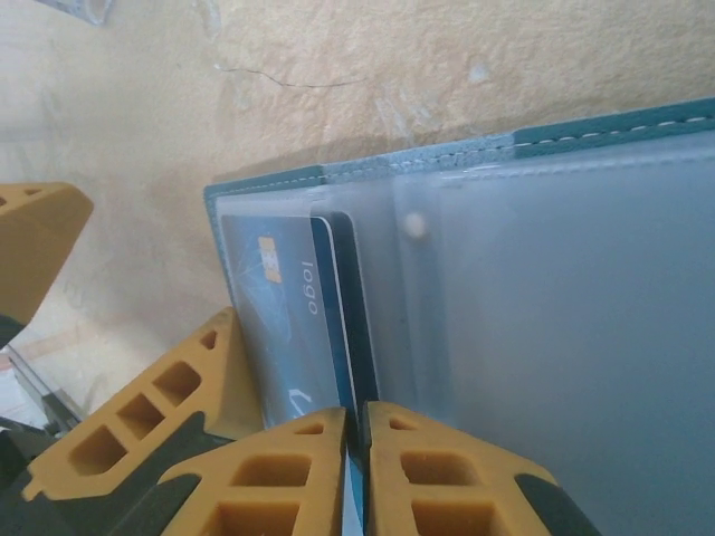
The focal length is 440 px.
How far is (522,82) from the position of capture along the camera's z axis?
0.07 m

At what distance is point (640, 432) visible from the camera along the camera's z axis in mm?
71

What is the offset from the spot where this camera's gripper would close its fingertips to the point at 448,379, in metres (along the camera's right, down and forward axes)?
(0.019, -0.009, 0.001)

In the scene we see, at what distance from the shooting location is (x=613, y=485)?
7.7 cm

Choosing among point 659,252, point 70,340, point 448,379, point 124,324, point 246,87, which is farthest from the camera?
point 70,340

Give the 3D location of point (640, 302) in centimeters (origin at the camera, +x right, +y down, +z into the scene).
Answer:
(4.2, 0.5, 6.5)

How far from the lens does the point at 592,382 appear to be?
0.07 m

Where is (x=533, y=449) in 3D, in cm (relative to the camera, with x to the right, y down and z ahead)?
(3.5, 3.7, 8.7)

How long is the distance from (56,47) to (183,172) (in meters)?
0.11

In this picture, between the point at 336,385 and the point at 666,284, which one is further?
the point at 336,385

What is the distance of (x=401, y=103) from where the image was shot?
0.09m

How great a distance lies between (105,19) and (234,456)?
0.541 feet

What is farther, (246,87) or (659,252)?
(246,87)

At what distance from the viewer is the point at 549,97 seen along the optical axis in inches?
2.73

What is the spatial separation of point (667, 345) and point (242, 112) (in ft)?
0.36

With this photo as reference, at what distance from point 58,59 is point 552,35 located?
0.22 meters

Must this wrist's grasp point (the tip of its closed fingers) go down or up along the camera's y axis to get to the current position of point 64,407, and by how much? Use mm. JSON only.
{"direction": "down", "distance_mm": 106}

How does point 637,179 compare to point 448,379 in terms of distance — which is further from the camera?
point 448,379

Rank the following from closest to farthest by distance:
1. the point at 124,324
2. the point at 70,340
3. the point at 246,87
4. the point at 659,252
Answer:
1. the point at 659,252
2. the point at 246,87
3. the point at 124,324
4. the point at 70,340

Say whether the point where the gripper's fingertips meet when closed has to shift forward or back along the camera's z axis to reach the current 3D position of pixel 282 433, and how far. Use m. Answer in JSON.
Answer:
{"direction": "back", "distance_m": 0.017}

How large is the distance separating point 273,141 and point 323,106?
21 millimetres

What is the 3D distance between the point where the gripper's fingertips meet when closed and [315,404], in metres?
0.02

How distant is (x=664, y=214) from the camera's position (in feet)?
0.20

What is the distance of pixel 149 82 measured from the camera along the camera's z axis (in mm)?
150

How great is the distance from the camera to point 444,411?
9.9 centimetres

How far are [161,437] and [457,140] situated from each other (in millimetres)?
96

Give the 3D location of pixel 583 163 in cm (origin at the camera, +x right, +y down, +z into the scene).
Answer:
(3.5, -1.5, 6.6)
